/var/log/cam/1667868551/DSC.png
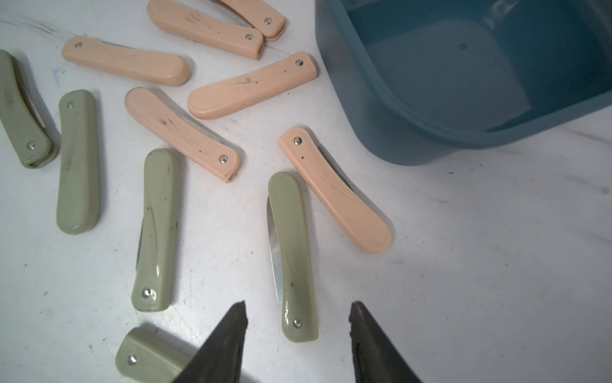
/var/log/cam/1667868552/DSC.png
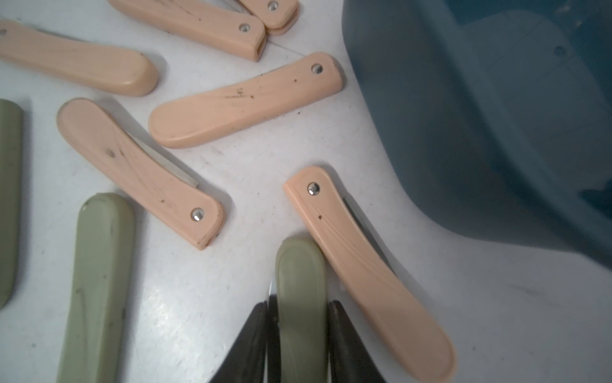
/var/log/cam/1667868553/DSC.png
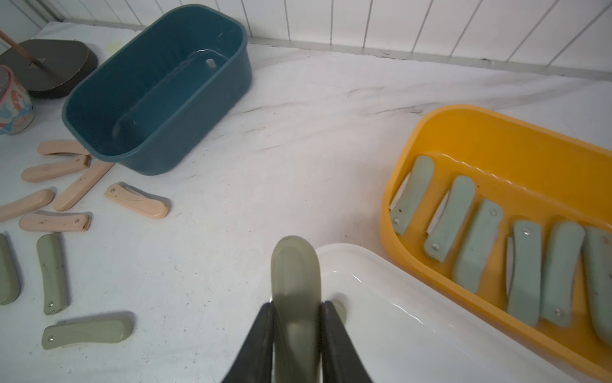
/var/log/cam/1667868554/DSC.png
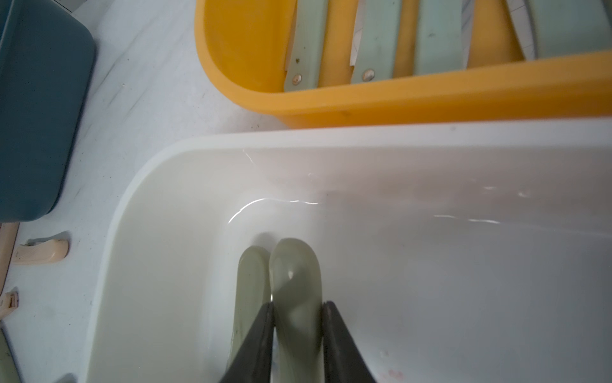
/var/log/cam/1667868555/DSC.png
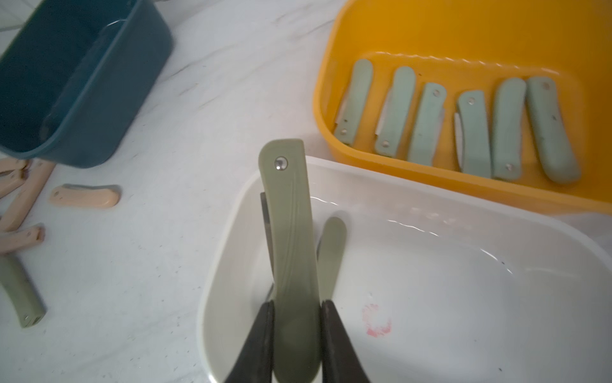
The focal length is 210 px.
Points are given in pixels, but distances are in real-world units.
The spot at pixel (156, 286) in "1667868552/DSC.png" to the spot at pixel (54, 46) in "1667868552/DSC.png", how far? 13.1 centimetres.
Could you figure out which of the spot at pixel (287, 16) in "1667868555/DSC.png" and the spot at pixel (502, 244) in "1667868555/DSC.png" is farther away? The spot at pixel (287, 16) in "1667868555/DSC.png".
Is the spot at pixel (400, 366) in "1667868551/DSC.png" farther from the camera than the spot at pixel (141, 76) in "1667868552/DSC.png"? No.
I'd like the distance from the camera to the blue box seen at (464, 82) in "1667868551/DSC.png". 16.6 centimetres.
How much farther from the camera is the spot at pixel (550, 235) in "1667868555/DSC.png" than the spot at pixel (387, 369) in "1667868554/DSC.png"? 2.9 centimetres.
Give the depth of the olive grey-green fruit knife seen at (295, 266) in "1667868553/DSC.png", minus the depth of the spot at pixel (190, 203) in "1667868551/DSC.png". -5.9 centimetres.
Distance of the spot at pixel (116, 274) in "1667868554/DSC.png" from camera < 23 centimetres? Yes.
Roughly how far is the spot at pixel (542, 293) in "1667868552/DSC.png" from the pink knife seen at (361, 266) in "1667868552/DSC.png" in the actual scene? 8.6 centimetres.
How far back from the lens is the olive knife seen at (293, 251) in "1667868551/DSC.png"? 13.8 centimetres.
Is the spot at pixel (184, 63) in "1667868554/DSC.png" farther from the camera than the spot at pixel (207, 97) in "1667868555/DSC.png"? No.
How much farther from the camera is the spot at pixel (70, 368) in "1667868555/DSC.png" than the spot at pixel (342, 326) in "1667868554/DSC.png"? 14.5 centimetres.
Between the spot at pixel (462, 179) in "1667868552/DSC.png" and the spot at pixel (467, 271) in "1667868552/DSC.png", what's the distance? 6.3 centimetres.
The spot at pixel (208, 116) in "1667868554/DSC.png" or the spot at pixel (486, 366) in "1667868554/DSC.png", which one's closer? The spot at pixel (486, 366) in "1667868554/DSC.png".
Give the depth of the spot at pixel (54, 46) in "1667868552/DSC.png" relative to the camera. 11.4 centimetres.
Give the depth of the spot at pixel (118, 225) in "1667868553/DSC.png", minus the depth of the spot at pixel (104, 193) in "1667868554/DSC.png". 6.7 centimetres.
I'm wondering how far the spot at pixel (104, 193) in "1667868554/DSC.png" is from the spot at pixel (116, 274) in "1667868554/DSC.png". 16.3 centimetres.
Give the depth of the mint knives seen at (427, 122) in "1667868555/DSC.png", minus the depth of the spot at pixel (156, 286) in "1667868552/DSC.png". 10.9 centimetres.
